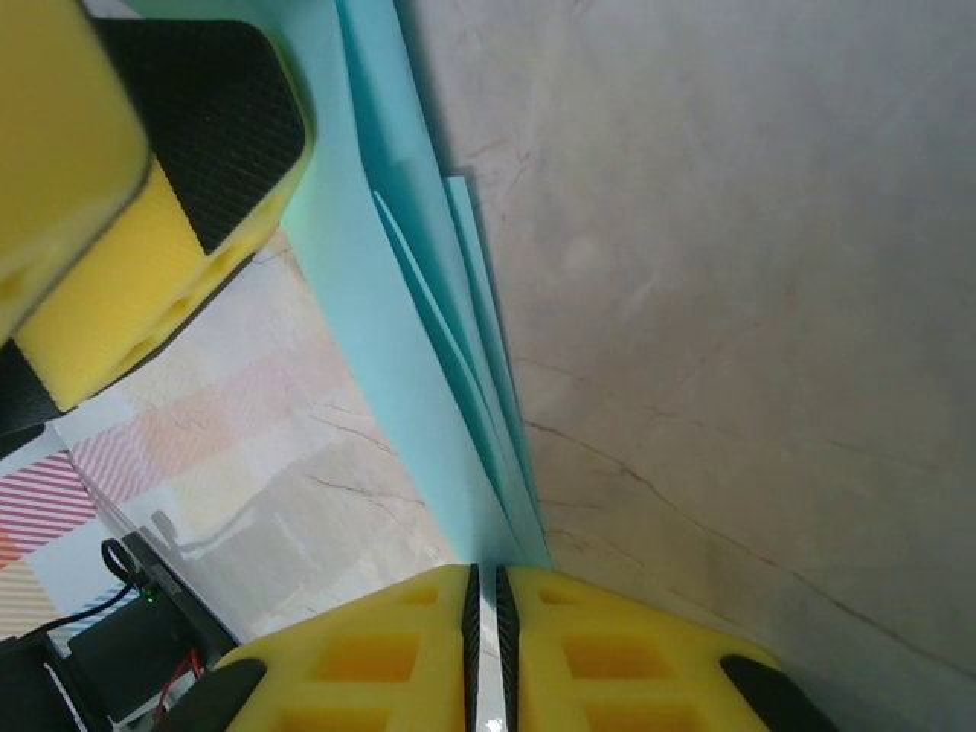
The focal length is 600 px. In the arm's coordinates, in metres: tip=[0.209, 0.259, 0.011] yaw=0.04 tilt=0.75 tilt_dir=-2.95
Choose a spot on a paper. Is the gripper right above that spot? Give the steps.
Paper: pixel (409, 343)
Spot straight below the gripper: (499, 585)
Gap right in the picture ≈ -0.014 m
Gap up in the picture ≈ 0.039 m
Picture right, in the arm's axes = (cos(yaw), sin(yaw)) = (cos(0.04), sin(0.04)) = (0.999, 0.040)
Picture up, in the arm's axes = (-sin(yaw), cos(yaw)) = (-0.040, 0.999)
Move = gap right × picture right + gap up × picture up = -0.014 × (0.999, 0.040) + 0.039 × (-0.040, 0.999) = (-0.016, 0.038) m
Goal = tip + move = (0.209, 0.259) + (-0.016, 0.038) = (0.193, 0.297) m
Length of the move = √((-0.016)² + 0.038²) = 0.041 m
Lined up (within 0.02 m)? 0.041 ≥ 0.02, so no
